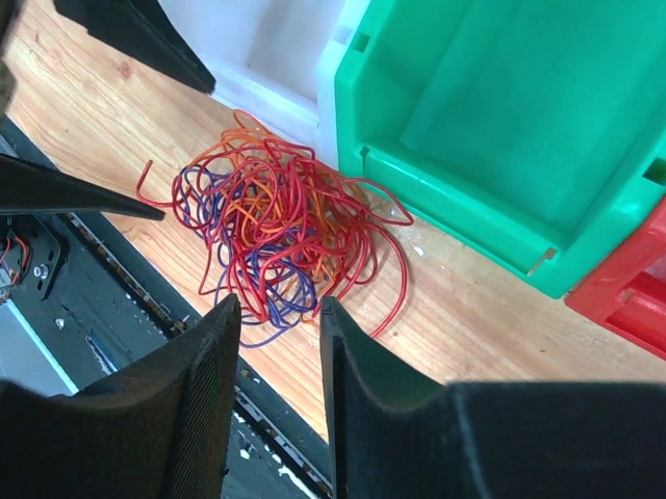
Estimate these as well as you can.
Operator: Distance from camera to the surface at (113, 383): does it exceed 3 centimeters?
1: Yes
2: No
Robot: 1: Yes
Operator: Distance from camera to the surface at (638, 279): does it exceed 14 centimeters?
1: No
2: Yes
Robot: 2: Yes
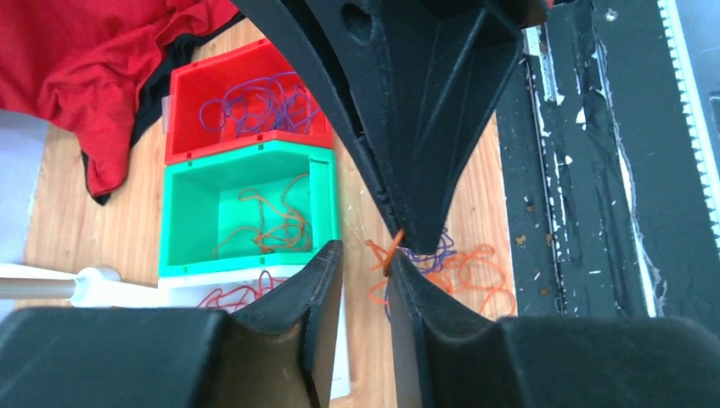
Operator: Distance from camera to the surface at (45, 218): does it exceed 20 centimeters?
1: No
2: Yes
Robot: 2: Yes
Operator: Distance from camera to the surface at (393, 82): does it exceed 7.4 centimeters?
1: Yes
2: No
Robot: 1: Yes
